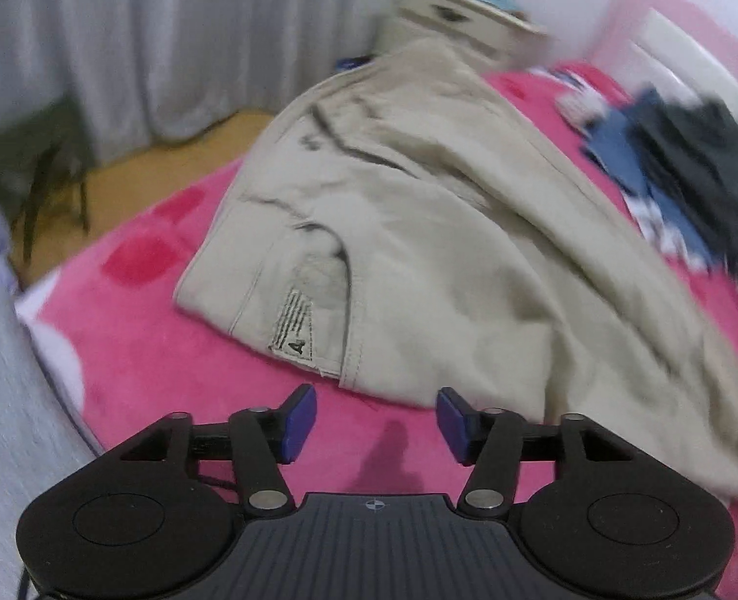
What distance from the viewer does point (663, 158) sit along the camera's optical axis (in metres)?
0.426

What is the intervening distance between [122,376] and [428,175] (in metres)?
0.255

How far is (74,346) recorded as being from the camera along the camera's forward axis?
16.3 centimetres

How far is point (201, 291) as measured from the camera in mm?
186

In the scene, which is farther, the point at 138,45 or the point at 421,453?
the point at 138,45

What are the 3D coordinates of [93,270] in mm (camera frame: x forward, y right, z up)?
(193, -185, 21)

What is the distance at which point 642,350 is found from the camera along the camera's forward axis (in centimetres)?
24.2

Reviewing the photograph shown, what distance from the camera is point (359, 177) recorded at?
0.834 feet

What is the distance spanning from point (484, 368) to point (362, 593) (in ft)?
0.583

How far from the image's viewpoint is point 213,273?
193mm

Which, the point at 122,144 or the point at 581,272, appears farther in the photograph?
the point at 122,144

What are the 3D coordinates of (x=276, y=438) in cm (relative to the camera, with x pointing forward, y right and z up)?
(9.5, -2.6, -3.9)

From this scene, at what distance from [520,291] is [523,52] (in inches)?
47.76

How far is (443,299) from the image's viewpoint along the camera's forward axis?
21.9cm

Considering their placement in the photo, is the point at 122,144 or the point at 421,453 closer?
the point at 421,453

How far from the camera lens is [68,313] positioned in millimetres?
172

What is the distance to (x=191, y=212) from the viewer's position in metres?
0.235

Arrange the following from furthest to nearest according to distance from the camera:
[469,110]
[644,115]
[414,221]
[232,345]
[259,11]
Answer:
[259,11] → [644,115] → [469,110] → [414,221] → [232,345]

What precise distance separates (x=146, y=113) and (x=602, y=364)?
1.172m

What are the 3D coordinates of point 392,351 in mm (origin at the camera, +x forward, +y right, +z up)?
(195, 13, -27)

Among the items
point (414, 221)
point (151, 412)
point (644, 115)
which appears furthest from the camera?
point (644, 115)

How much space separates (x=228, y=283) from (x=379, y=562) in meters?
0.175

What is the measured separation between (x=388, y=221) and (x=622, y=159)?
1.640ft
